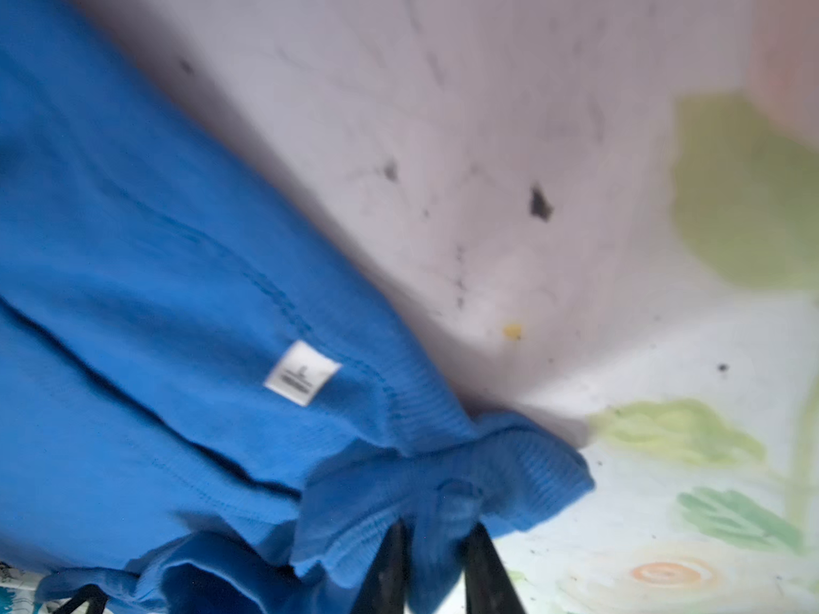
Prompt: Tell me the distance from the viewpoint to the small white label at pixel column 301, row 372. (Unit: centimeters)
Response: 9.1 cm

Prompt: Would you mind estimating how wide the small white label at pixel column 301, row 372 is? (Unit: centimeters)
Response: 1.2 cm

